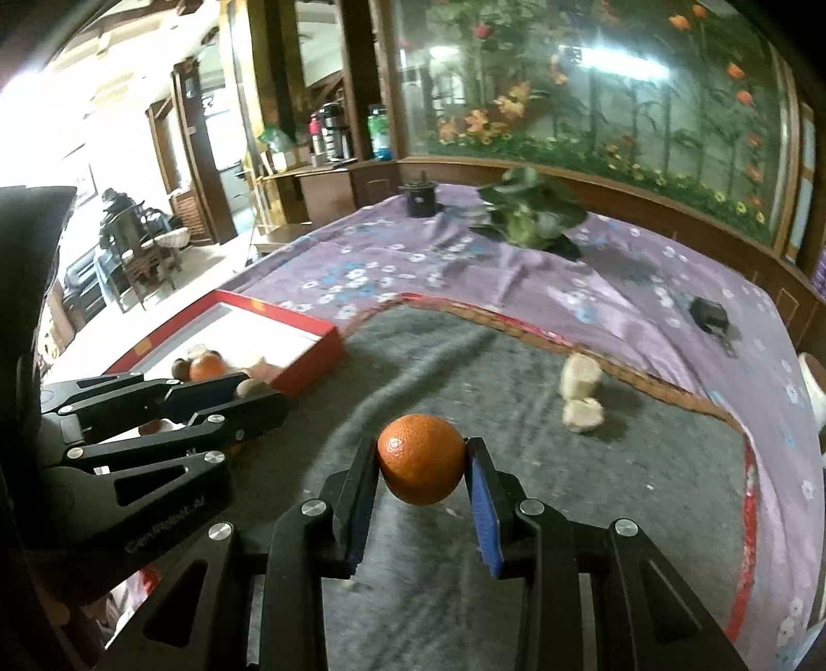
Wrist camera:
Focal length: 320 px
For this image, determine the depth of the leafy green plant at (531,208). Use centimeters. 36.9
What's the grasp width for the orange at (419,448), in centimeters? 3.0
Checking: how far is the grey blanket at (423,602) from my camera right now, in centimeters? 13.5
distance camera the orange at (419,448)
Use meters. 0.105
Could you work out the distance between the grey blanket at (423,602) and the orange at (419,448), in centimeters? 10.2
